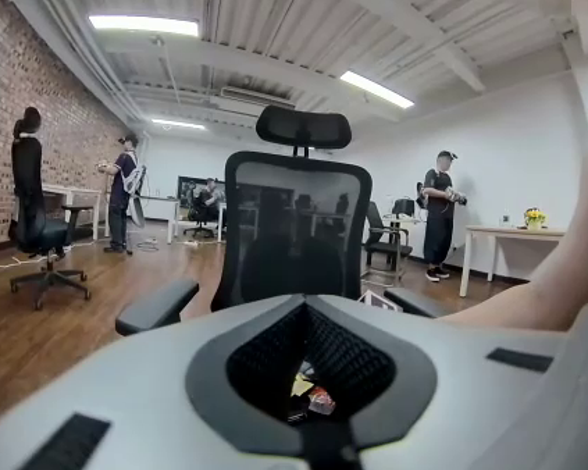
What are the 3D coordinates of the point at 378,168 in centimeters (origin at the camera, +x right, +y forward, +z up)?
(172.9, 393.2, 129.8)

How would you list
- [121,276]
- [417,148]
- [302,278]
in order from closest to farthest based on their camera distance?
1. [302,278]
2. [121,276]
3. [417,148]

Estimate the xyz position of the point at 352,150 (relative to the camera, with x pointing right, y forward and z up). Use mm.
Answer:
(1387, 4562, 1948)

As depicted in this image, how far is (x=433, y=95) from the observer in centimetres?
266.9

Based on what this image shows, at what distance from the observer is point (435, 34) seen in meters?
1.344

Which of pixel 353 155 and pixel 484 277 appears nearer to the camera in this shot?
pixel 484 277

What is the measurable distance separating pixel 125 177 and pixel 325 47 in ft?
10.340

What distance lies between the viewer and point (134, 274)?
5.813ft

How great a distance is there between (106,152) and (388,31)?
198.14 inches

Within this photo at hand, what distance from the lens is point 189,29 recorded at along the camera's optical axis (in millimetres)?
1220

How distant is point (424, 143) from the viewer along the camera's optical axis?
3.031m

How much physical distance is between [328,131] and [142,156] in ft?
15.556

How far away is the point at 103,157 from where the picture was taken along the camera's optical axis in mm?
2998

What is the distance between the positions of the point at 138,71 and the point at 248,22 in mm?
2338

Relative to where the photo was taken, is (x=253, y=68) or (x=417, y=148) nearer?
(x=253, y=68)

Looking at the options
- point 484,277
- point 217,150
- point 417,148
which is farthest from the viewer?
point 217,150

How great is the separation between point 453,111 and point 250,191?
368.1 cm

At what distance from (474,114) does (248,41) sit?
3.473 metres

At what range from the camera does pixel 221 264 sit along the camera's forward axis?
2604mm

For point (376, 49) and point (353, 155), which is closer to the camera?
point (376, 49)

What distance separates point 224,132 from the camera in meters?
4.283

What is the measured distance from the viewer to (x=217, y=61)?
6.962 ft

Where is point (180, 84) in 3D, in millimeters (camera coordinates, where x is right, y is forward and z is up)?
(-2194, 3015, 2735)
